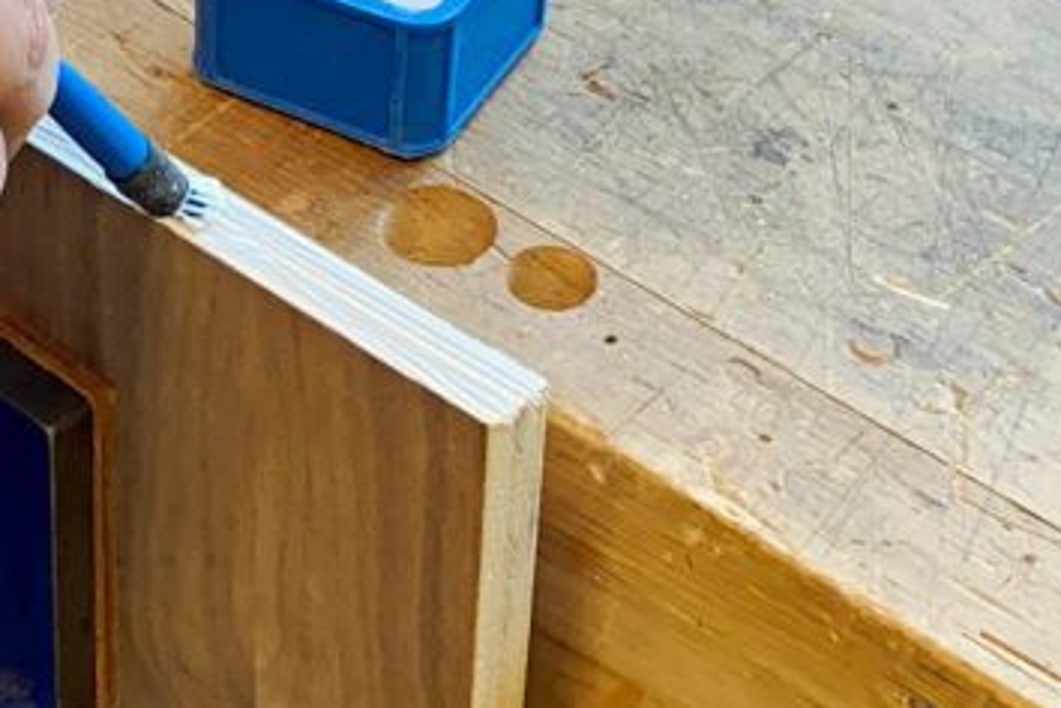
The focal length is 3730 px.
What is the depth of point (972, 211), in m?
0.629
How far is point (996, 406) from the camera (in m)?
0.597
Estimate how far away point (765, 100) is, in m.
0.651
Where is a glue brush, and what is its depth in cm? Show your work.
Location: (127, 151)
Opposite edges: (61, 88), (199, 220)
Size in the image = sqrt((199 - 61)^2 + (220 - 88)^2) = 191 px
Real size ≈ 3.1 cm
Depth = focal length * real size / size in the image = 3730 * 3.1 / 191 = 60.5 cm
